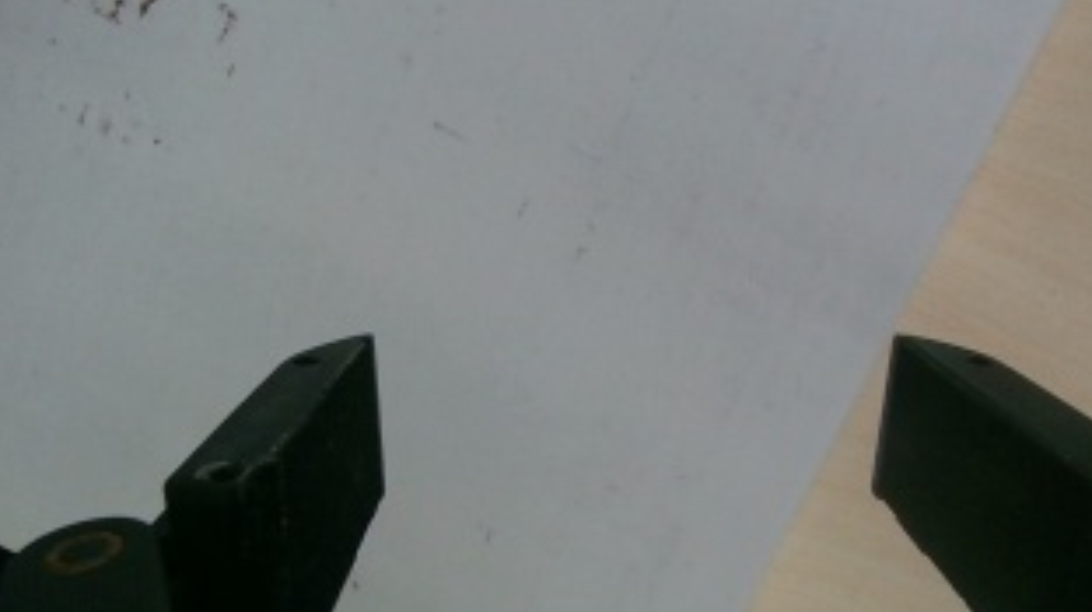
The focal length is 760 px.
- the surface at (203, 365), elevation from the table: 0.6 in
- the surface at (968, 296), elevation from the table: 0.0 in
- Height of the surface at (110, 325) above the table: 0.6 in
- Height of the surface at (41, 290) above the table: 0.6 in
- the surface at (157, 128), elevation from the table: 0.6 in
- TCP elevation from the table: 7.6 in
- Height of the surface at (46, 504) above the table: 0.6 in
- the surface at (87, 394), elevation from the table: 0.6 in
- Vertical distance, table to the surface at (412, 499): 0.6 in
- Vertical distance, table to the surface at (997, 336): 0.0 in
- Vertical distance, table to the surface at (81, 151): 0.6 in
